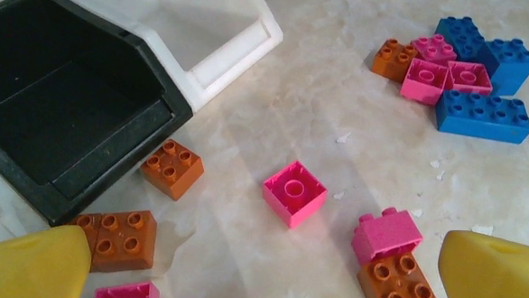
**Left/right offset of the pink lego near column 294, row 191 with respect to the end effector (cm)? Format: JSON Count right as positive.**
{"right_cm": 2}

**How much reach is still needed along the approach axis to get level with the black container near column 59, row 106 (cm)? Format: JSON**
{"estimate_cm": 22}

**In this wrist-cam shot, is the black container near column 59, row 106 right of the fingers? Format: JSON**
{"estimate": false}

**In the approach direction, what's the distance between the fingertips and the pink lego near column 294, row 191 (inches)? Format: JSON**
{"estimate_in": 5}

